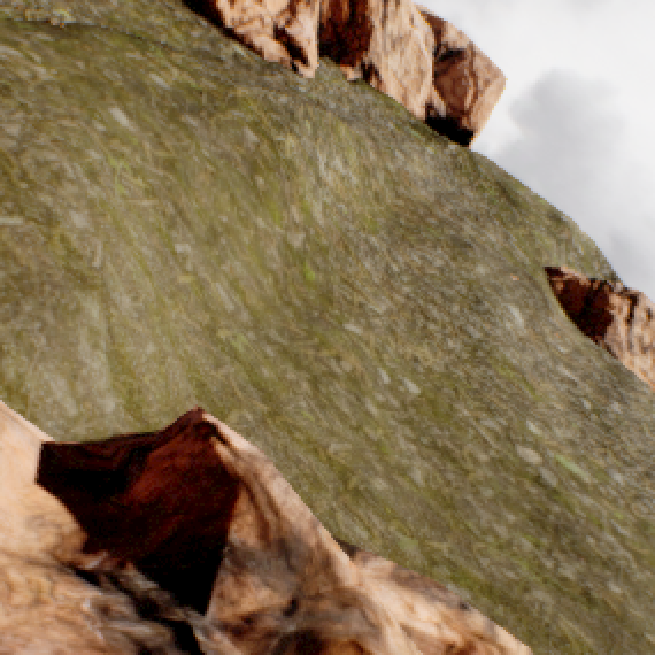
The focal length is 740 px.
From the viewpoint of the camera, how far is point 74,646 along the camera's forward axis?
7.26 m

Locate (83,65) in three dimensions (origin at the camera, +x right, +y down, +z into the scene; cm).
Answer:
(-880, -926, 2817)

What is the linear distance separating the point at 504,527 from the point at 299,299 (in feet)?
39.5

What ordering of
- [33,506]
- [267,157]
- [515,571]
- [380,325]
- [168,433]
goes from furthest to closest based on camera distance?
[267,157]
[380,325]
[515,571]
[168,433]
[33,506]

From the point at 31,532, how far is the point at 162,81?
27.2 metres

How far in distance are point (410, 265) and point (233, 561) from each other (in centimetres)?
3417

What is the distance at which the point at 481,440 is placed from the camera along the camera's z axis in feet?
95.0

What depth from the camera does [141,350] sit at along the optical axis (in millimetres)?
17087

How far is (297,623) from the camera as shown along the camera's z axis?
934cm

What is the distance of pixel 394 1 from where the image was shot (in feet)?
253

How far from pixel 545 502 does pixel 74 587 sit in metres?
21.4

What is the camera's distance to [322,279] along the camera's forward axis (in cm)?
3288

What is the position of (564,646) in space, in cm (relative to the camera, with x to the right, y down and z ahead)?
(615, 832, 1811)

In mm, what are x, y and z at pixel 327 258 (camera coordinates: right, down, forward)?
(25, -2968, 34529)

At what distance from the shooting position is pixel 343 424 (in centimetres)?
2350

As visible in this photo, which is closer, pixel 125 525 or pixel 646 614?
pixel 125 525

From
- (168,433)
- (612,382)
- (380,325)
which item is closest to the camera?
(168,433)

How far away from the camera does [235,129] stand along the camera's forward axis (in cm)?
3475

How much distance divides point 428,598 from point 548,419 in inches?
951

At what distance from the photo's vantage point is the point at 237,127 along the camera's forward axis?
1382 inches

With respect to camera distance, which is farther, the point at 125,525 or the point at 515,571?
the point at 515,571

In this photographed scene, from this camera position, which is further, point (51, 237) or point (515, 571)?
point (515, 571)

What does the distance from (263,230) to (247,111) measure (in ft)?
29.5
